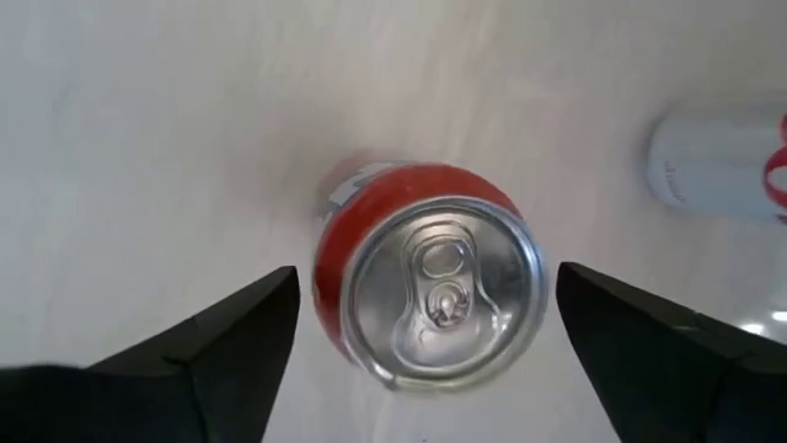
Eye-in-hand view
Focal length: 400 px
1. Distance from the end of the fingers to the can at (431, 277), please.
9 mm
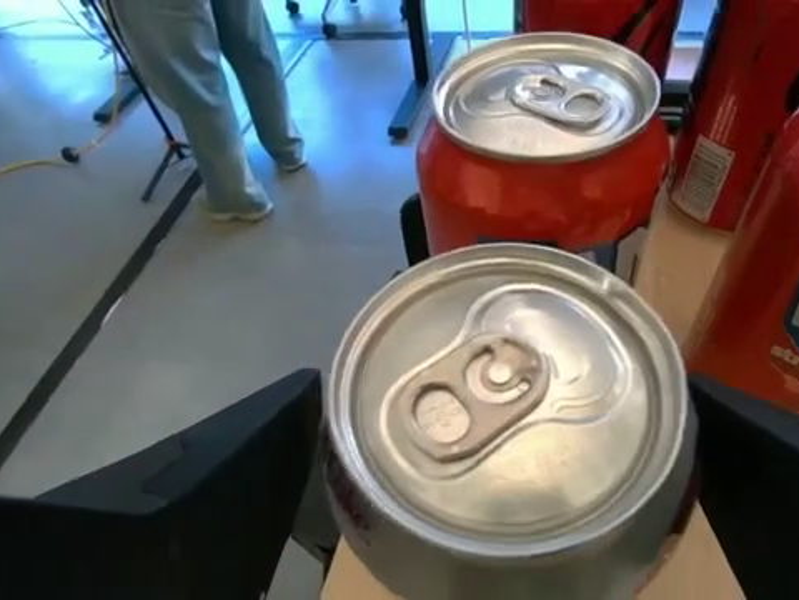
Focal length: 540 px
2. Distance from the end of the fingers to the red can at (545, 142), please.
57 mm
